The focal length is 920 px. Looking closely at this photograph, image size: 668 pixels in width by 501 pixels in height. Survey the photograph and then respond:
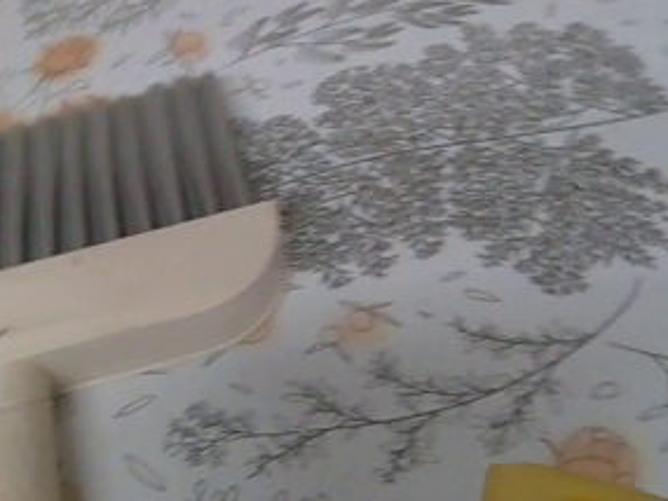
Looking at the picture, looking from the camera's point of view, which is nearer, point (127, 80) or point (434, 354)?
point (434, 354)

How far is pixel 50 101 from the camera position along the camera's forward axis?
312 mm

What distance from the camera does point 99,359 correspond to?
24.3cm

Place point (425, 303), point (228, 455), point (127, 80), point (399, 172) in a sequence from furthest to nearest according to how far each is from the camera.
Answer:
1. point (127, 80)
2. point (399, 172)
3. point (425, 303)
4. point (228, 455)

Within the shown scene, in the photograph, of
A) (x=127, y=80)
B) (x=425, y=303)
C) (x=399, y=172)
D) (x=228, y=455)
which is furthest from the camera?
(x=127, y=80)

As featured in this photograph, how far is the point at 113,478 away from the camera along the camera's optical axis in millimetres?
233

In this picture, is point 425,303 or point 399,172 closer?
point 425,303

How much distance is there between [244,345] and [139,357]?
2.9 centimetres

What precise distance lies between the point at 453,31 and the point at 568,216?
0.084 meters

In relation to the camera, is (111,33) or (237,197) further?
(111,33)

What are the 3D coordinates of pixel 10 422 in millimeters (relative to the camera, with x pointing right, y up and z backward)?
(-82, -44, -228)

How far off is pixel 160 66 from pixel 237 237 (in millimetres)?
99

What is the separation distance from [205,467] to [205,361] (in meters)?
0.029

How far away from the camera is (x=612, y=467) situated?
8.95 inches

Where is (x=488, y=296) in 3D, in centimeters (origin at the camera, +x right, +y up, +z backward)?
(4.1, -1.2, -25.6)

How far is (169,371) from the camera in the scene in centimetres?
24.8

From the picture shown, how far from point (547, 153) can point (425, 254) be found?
0.170 ft

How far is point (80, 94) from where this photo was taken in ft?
1.023

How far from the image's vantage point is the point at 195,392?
24.5 cm

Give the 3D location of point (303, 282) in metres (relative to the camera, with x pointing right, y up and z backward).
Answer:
(-0.009, -0.009, -0.263)

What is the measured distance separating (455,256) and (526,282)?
20mm

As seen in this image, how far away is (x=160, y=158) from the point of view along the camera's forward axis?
0.286 m

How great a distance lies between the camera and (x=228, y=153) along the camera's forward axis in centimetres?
28.6
